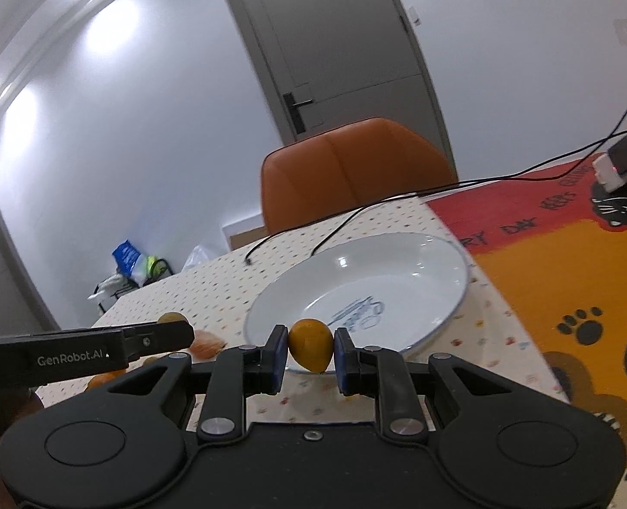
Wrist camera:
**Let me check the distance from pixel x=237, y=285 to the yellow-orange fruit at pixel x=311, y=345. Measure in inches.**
Taking depth into account, pixel x=237, y=285 and the yellow-orange fruit at pixel x=311, y=345 are 14.1 in apart.

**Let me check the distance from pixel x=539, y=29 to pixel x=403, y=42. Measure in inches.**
Taking depth into account, pixel x=539, y=29 and pixel x=403, y=42 are 38.6 in apart.

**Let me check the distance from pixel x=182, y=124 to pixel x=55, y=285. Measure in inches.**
Taking depth into account, pixel x=182, y=124 and pixel x=55, y=285 are 71.9 in apart.

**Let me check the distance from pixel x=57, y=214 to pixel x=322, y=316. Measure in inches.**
Taking depth into account, pixel x=57, y=214 and pixel x=322, y=316 are 97.4 in apart.

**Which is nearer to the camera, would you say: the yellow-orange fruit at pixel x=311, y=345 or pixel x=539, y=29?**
Of the yellow-orange fruit at pixel x=311, y=345 and pixel x=539, y=29, nearest the camera position is the yellow-orange fruit at pixel x=311, y=345.

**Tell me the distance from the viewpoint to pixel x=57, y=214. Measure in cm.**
The distance from the camera to pixel x=57, y=214 is 183.1 cm.

